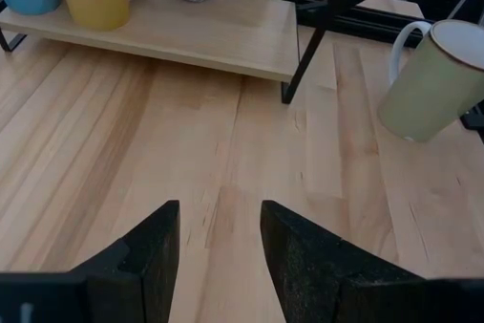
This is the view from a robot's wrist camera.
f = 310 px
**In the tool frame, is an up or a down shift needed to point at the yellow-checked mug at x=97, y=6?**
up

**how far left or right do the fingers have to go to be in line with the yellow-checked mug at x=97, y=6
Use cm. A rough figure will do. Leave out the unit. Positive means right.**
-14

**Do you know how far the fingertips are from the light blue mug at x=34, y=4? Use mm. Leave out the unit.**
435

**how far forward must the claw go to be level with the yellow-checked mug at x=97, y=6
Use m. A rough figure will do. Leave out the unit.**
0.33

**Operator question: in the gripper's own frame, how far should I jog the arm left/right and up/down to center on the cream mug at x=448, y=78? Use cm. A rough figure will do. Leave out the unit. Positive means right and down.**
[+26, -3]

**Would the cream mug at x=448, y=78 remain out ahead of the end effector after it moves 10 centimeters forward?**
yes

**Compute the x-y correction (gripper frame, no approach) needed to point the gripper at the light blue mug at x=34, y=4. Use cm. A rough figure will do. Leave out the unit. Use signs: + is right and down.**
[-23, -12]

